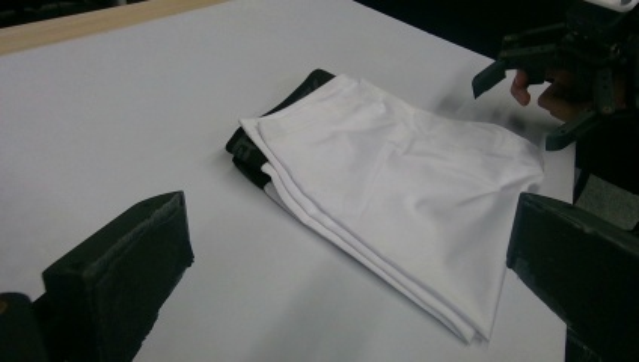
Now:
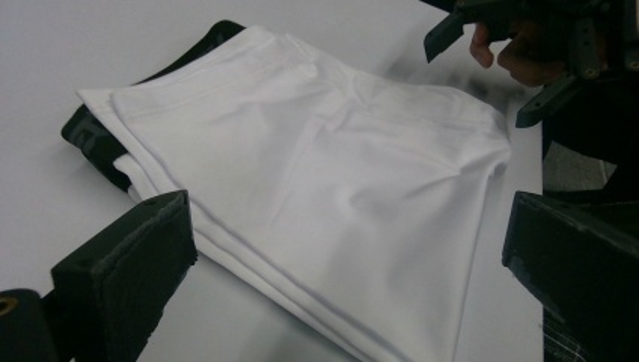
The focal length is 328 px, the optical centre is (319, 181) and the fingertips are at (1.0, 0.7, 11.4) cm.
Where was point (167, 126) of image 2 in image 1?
[285, 145]
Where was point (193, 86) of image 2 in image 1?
[301, 118]
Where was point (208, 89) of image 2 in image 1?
[310, 120]
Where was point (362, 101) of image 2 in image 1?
[421, 133]
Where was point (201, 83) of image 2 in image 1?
[305, 116]
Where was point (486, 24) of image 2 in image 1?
[525, 70]
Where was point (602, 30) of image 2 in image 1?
[622, 79]
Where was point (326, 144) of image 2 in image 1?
[396, 163]
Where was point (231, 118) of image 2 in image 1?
[327, 141]
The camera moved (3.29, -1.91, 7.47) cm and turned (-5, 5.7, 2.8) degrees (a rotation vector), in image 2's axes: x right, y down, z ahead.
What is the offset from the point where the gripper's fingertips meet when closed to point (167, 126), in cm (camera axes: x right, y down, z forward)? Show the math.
In image 1: (285, 145)
Lens distortion: small
Without the rotation = (285, 145) rotated by (5, -5.7, -2.8) degrees = (248, 117)
Shift in x = 248 - 167 = 81 px
Pixels from centre = 248 - 319 = -71 px
Depth = (focal length * move right - pixels from centre * move ahead) / shift = (328 * 3.29 - (-71) * 7.47) / 81 = (1079.12 - (-530.37)) / 81 = 1609.49 / 81 = 19.9 cm
Right of the camera = (x - centre x) * depth / focal length = (167 - 319) * 19.9 / 328 = -9.2 cm
Down from the camera = (y - centre y) * depth / focal length = (126 - 181) * 19.9 / 328 = -3.3 cm
Offset = (right, down, depth) - fingertips = (-9.2, -3.3, 19.9) - (1.0, 0.7, 11.4) = (-10.2, -4.0, 8.5) cm
Between the fingers? no
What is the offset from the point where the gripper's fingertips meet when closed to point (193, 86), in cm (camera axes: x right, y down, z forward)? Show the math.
In image 1: (301, 118)
Lens distortion: small
Without the rotation = (301, 118) rotated by (5, -5.7, -2.8) degrees = (263, 89)
Shift in x = 263 - 193 = 70 px
Pixels from centre = 263 - 319 = -56 px
Depth = (focal length * move right - pixels from centre * move ahead) / shift = (328 * 3.29 - (-56) * 7.47) / 70 = (1079.12 - (-418.32)) / 70 = 1497.44 / 70 = 21.4 cm
Right of the camera = (x - centre x) * depth / focal length = (193 - 319) * 21.4 / 328 = -8.2 cm
Down from the camera = (y - centre y) * depth / focal length = (86 - 181) * 21.4 / 328 = -6.2 cm
Offset = (right, down, depth) - fingertips = (-8.2, -6.2, 21.4) - (1.0, 0.7, 11.4) = (-9.2, -6.9, 10.0) cm
Between the fingers? no
